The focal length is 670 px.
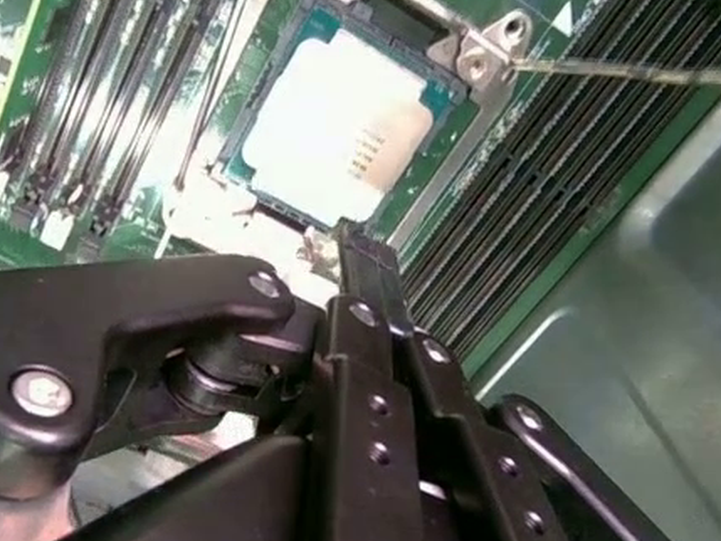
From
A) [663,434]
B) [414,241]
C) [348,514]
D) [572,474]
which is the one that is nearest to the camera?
[348,514]

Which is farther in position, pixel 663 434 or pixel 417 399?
pixel 663 434

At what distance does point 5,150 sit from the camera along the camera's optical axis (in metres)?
0.169

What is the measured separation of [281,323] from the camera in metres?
0.116

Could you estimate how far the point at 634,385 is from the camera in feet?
0.595

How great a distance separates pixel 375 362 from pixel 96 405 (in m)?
0.052

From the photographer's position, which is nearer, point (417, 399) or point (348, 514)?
point (348, 514)

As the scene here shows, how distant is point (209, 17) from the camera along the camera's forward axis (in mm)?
176

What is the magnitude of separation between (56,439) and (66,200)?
0.139 m

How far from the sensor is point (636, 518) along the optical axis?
109 mm

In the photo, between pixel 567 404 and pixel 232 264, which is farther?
pixel 567 404

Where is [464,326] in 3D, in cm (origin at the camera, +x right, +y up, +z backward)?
(3.4, -1.9, -22.7)

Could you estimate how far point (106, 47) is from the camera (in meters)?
0.176

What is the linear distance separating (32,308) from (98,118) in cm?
11.8

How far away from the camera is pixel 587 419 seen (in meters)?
0.190

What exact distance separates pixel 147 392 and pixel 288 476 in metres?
0.035

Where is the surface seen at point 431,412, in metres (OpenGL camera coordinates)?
(0.012, -0.024, -0.113)

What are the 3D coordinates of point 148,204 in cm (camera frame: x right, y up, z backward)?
(-6.4, 2.0, -19.9)

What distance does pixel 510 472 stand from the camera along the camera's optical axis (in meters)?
0.099

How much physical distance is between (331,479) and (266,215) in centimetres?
13.3

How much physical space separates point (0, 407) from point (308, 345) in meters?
0.061

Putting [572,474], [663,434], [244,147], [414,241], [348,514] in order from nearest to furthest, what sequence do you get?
[348,514], [572,474], [663,434], [244,147], [414,241]

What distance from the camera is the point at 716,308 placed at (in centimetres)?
17.4
